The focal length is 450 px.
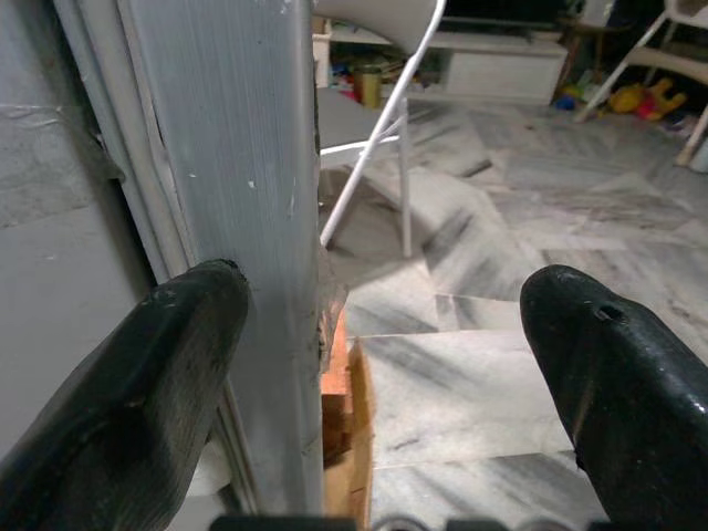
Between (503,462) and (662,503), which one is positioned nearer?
(662,503)

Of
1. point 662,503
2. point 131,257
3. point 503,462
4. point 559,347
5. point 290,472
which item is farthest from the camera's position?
point 503,462

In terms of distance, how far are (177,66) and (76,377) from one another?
55 millimetres

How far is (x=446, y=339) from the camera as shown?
1078mm

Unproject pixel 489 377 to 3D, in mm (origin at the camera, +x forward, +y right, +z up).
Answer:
(1009, 295, -255)

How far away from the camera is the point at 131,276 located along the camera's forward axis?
0.107 metres

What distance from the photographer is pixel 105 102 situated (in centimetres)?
8.6

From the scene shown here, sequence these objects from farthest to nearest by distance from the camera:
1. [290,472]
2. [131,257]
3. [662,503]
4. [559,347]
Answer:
[290,472] → [131,257] → [559,347] → [662,503]

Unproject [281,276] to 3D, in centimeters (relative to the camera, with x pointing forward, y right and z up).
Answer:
(11.1, -1.9, -0.3)

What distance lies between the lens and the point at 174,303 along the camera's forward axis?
79 millimetres

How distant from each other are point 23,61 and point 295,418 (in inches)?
4.93

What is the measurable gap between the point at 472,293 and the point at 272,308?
3.726 ft

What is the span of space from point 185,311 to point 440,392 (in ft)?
3.150

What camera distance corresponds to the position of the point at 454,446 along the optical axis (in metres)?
0.891

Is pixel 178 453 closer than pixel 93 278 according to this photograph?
Yes

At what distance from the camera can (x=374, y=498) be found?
815mm

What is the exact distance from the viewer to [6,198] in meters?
0.091

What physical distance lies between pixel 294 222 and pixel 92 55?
1.95 inches

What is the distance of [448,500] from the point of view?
0.820 metres

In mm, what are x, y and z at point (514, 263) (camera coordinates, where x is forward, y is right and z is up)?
(1311, 458, 2)

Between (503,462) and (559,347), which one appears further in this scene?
(503,462)

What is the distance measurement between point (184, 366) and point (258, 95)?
0.170 feet

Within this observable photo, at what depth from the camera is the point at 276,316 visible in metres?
0.119
